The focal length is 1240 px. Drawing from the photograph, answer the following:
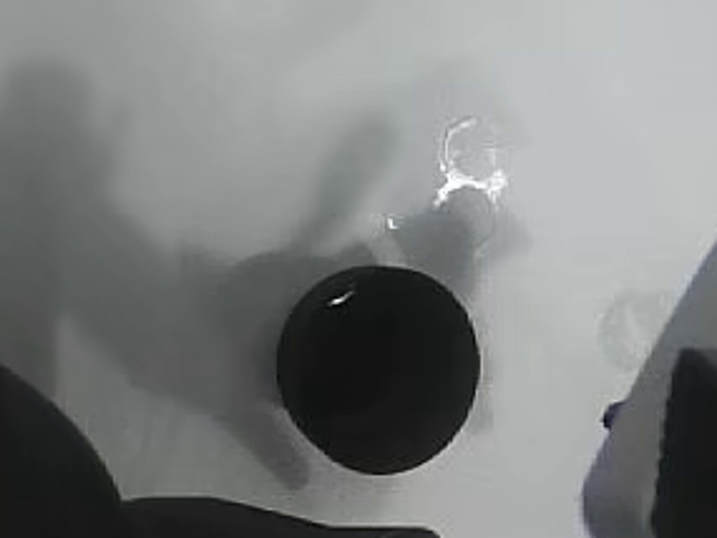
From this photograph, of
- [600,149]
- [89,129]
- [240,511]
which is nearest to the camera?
[240,511]

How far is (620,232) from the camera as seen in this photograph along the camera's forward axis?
388 millimetres

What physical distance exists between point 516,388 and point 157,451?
0.109m

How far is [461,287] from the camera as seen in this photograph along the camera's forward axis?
367 mm

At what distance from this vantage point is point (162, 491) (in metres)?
0.336

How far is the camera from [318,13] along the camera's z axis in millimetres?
341

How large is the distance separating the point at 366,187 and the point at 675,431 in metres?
0.237

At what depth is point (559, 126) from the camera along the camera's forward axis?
376 mm

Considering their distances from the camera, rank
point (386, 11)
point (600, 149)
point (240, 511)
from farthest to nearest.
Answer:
point (600, 149), point (386, 11), point (240, 511)

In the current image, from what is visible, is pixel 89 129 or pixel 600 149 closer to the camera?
pixel 89 129

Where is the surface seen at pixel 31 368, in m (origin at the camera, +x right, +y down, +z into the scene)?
(-0.083, 0.025, 0.319)

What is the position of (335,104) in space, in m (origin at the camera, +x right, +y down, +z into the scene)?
(-0.006, -0.046, 0.346)

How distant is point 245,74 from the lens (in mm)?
334

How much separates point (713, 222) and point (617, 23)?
7.2 centimetres

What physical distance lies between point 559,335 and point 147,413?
5.02 inches

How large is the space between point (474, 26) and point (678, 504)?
258 millimetres

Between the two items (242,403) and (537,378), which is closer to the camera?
(242,403)

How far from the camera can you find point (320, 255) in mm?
348

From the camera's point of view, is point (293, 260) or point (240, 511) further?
point (293, 260)

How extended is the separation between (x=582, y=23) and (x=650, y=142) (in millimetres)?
44

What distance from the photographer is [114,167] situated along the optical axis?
0.322m

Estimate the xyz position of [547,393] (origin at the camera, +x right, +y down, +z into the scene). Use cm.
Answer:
(5.6, 3.7, 38.2)

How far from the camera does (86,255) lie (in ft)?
1.057
